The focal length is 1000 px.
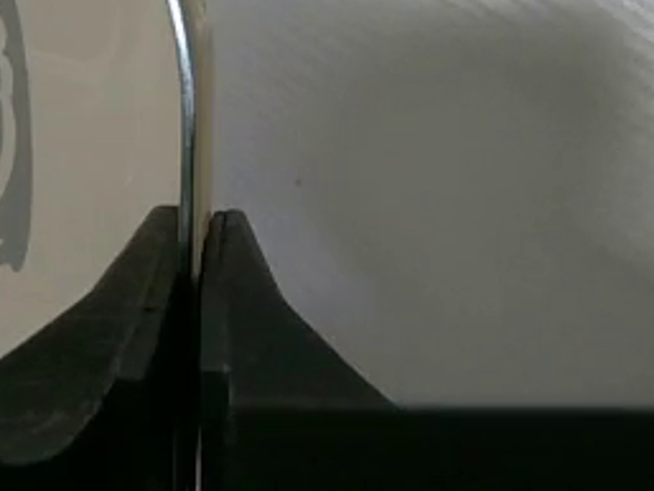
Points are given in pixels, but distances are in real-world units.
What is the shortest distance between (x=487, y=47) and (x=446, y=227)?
0.044m

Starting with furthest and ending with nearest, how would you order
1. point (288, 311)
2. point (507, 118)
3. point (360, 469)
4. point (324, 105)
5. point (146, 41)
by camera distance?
1. point (324, 105)
2. point (507, 118)
3. point (146, 41)
4. point (288, 311)
5. point (360, 469)

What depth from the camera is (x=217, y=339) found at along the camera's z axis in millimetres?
94

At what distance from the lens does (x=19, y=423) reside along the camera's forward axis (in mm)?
73

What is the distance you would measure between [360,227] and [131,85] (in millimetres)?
106

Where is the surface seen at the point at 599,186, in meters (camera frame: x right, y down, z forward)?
(0.059, -0.013, 0.226)

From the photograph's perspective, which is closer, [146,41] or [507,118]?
[146,41]

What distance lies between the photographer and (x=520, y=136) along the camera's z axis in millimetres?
232

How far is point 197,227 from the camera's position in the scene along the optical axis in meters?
0.132

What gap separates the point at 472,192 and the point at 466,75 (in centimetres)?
2.8

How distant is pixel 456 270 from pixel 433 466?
0.210 m

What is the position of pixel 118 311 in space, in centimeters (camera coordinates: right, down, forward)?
(-2.1, 0.6, 10.0)

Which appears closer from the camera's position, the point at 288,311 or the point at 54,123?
the point at 288,311

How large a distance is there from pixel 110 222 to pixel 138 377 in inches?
3.34

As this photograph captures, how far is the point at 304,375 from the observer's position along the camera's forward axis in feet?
0.282

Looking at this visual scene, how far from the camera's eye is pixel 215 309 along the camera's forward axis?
102 millimetres

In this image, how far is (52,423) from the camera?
0.072m

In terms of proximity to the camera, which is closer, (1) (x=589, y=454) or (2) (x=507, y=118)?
(1) (x=589, y=454)

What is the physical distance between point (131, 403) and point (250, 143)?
19.0 cm

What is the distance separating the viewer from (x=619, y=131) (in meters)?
0.222

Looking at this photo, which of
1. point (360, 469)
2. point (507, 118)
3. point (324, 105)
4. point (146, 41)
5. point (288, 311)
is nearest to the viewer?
point (360, 469)

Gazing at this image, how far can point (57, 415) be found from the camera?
0.245 ft

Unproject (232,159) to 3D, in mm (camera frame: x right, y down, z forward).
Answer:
(-25, -23, 268)
